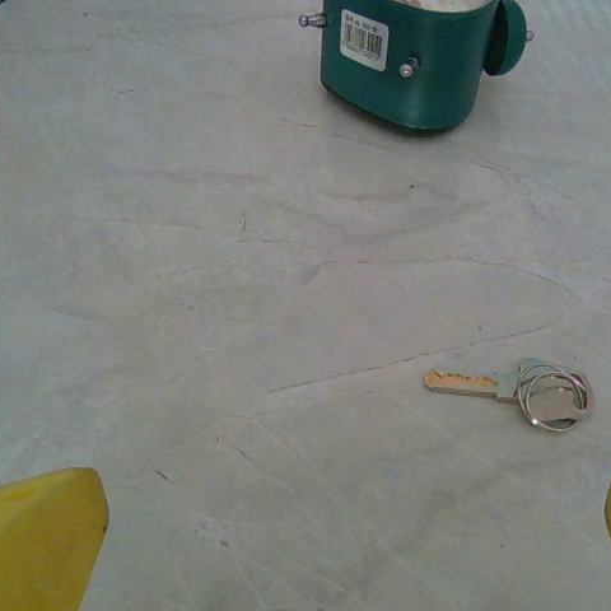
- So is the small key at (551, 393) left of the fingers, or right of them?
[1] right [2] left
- [1] right
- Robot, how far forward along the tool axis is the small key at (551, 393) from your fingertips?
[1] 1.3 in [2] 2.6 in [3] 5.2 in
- [2] 2.6 in
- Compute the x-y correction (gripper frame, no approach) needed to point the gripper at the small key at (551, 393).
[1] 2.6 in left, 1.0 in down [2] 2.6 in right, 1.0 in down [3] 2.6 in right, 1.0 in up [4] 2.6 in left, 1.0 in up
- [2] 2.6 in right, 1.0 in down
